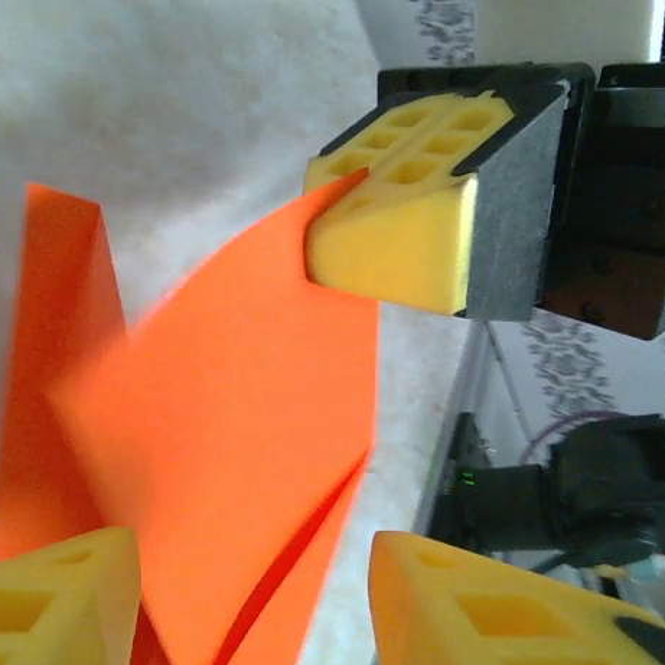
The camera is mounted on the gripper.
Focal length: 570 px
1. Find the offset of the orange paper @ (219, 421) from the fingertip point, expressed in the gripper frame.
left by 0.7 centimeters, then up by 0.7 centimeters, then forward by 3.1 centimeters
